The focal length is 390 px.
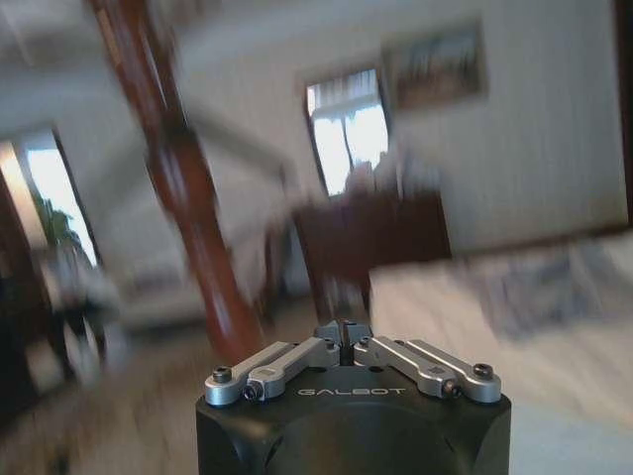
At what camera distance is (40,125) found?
3.68 metres

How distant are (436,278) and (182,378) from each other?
1.87 m

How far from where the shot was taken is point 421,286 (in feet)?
4.89

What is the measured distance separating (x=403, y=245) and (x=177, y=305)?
1852 millimetres

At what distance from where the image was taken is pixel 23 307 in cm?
267.1

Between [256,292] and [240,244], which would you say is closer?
[256,292]

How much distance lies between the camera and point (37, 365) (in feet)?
9.68

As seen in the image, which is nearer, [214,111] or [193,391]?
[193,391]

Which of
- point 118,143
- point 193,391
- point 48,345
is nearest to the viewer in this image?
point 193,391

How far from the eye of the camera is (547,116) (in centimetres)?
316.7

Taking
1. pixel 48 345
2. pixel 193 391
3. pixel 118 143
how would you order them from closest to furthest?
pixel 193 391 < pixel 48 345 < pixel 118 143

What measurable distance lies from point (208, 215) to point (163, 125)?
0.13m

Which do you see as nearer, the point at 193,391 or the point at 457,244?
the point at 193,391

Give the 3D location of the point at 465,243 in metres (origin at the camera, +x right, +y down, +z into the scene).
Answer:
(1.317, 0.053, 3.445)

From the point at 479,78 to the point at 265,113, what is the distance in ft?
5.92

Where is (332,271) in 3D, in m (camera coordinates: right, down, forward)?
(0.128, 0.272, 3.155)

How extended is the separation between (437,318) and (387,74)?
260.2 centimetres

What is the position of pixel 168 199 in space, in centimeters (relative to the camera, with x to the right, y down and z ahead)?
(-19.8, -5.1, 52.5)

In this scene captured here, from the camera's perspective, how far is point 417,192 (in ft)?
9.65

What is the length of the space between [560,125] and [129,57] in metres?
3.56

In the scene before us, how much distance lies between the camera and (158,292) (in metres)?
3.46

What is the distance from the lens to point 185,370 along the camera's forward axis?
267.5 centimetres

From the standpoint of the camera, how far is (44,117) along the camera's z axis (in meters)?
3.66
